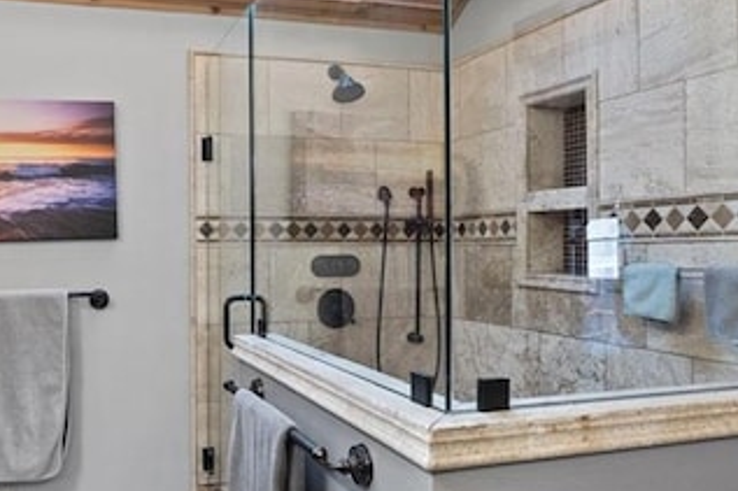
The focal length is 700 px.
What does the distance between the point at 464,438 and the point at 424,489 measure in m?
0.10

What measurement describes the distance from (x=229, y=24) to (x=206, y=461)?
1705 millimetres

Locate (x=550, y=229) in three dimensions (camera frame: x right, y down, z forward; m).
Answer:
(0.57, -0.05, 2.45)

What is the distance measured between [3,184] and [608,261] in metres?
2.03

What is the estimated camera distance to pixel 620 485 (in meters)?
1.24

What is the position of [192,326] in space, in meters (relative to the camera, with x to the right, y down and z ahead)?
(-0.69, 0.32, 2.62)

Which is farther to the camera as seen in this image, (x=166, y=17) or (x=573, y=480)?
(x=166, y=17)

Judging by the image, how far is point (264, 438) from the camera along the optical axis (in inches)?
61.5

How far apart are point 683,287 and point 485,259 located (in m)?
0.52

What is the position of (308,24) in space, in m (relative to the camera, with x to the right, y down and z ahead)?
(-0.23, -0.79, 2.51)

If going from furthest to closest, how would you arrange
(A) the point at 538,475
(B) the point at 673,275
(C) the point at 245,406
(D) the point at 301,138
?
1. (D) the point at 301,138
2. (B) the point at 673,275
3. (C) the point at 245,406
4. (A) the point at 538,475

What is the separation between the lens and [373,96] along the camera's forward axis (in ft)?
8.02

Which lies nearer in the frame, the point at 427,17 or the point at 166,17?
the point at 427,17

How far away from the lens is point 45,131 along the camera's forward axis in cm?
237

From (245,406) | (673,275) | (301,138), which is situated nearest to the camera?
(245,406)

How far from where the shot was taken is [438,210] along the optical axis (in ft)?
6.05

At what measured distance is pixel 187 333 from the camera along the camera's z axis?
2626 mm

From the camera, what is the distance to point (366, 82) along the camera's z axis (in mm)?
2462

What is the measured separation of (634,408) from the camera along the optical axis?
1277mm

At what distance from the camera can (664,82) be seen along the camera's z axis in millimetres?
2121

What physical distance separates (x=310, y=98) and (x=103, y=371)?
1267 millimetres

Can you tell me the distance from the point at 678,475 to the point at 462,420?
429mm
